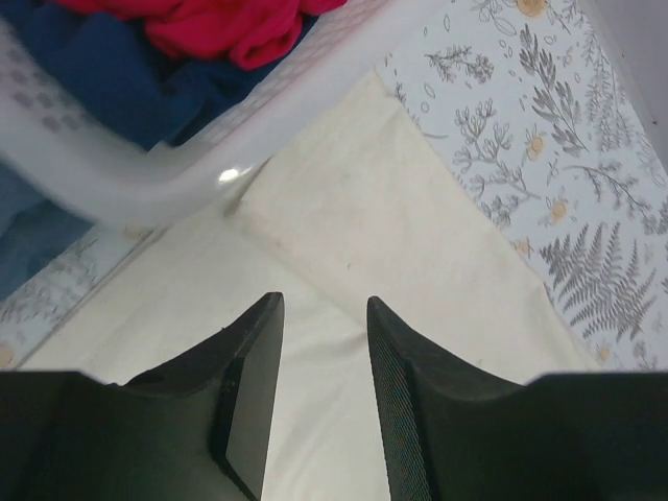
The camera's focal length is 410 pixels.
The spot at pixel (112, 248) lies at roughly 230 millimeters from the camera.
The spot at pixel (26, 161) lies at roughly 123 millimeters from the camera.
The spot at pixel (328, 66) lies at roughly 148 millimeters from the camera.
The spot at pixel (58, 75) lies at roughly 150 millimeters from the camera.
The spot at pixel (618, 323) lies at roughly 376 millimeters from the camera.
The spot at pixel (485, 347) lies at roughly 329 millimeters from the camera.
